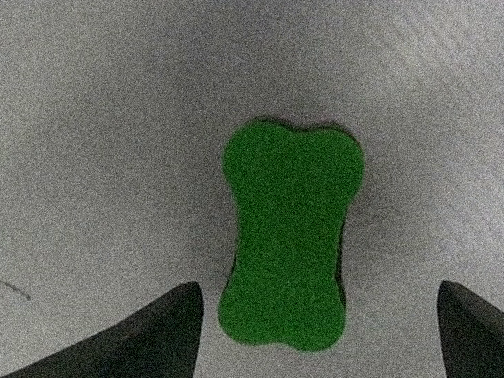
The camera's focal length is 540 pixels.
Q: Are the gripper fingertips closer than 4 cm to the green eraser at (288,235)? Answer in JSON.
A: {"estimate": true}
